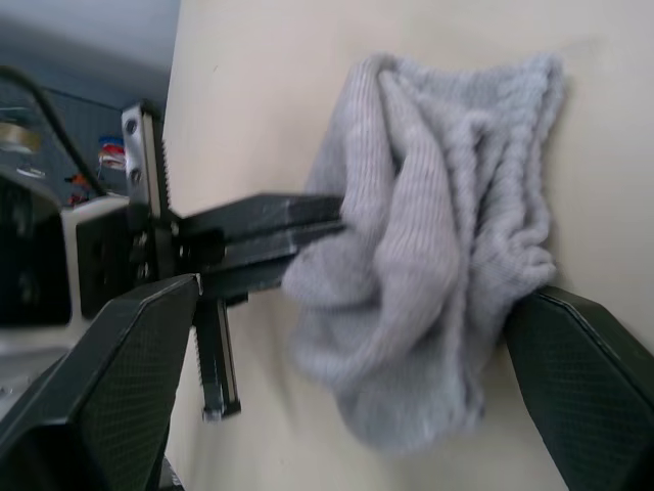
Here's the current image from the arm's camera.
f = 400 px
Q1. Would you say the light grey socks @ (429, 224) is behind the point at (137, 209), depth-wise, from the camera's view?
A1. nope

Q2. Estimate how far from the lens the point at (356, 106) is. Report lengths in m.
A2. about 0.094 m

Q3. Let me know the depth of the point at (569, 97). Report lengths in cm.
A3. about 8.8 cm

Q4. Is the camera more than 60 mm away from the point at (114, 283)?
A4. yep

